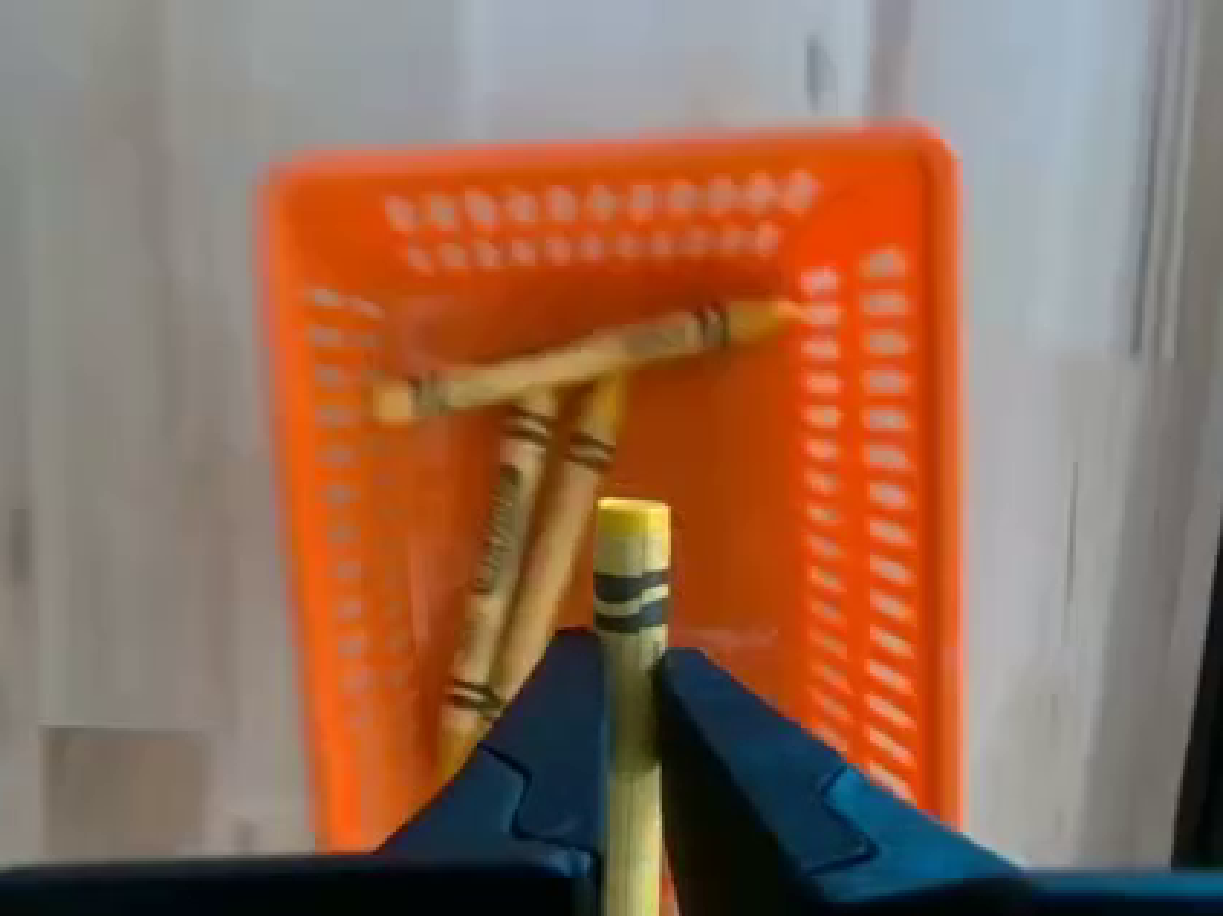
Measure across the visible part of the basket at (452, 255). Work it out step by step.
Real span ≈ 11.5 cm
Opposite edges: (284, 504), (957, 471)
Span in the image = √((957 − 284)² + (504 − 471)²) = 674 px
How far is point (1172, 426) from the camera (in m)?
0.216
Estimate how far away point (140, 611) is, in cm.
21.0
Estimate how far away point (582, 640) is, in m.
0.104
